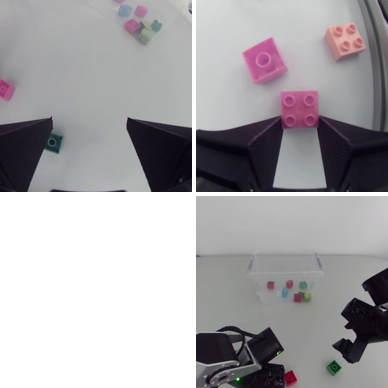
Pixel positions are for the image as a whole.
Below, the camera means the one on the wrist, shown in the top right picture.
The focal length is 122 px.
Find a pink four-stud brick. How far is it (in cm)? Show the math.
Location: (300, 109)
Endpoints: (299, 91), (300, 128)
Span in the image = √((300 - 299)² + (128 - 91)²) = 37 px
True span ≈ 3.0 cm
Depth = focal length × true span / span in the image = 122 × 3.0 / 37 = 9.9 cm
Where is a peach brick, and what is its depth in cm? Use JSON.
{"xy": [345, 42], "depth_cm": 10.3}
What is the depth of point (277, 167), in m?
0.111
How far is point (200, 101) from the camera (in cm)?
11.6
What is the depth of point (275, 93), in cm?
11.9
